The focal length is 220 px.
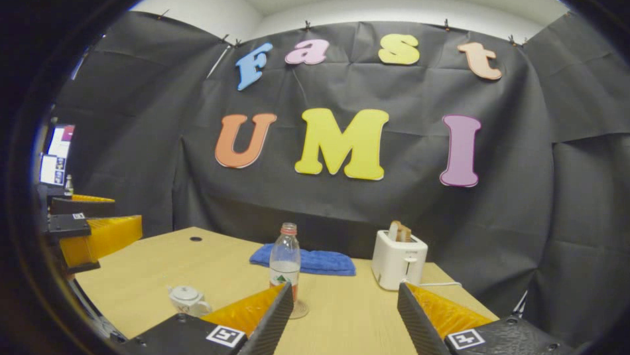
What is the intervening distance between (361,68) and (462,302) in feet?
3.525

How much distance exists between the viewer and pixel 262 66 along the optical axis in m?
1.073

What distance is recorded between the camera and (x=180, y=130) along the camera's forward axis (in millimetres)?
1091

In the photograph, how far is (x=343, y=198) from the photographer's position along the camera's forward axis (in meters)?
0.785

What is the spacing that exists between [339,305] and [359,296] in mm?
75

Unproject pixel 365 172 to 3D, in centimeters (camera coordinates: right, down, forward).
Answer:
(18.2, -2.0, 76.2)

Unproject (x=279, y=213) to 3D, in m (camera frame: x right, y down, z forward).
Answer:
(-0.151, 0.169, 0.867)

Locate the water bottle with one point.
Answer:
(284, 266)

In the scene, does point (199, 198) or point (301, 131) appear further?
point (199, 198)

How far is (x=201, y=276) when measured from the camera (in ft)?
1.559

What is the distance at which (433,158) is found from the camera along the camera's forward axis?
65.6 cm

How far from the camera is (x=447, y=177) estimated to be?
2.054ft

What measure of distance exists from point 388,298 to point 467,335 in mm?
504

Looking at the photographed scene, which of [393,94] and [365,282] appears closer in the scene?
[365,282]

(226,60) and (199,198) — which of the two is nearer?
(199,198)

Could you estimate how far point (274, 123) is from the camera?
0.953 m

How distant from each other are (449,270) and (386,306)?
0.390m

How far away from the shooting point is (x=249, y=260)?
2.036 ft
